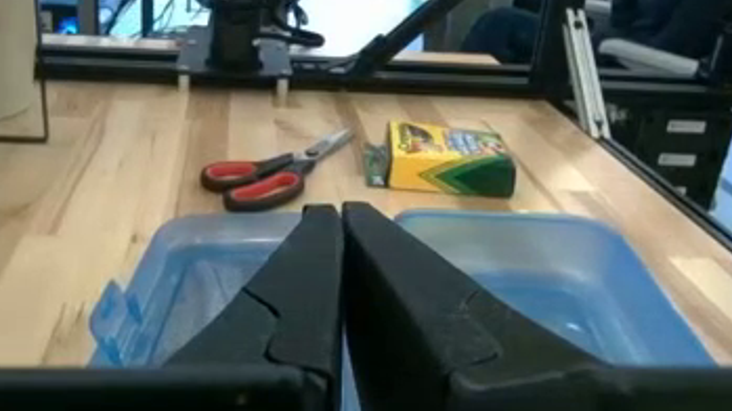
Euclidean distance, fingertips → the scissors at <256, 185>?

412 millimeters from the fingertips.

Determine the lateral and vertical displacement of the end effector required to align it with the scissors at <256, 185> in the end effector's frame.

It's 25 millimeters left and 172 millimeters down in the gripper's frame.

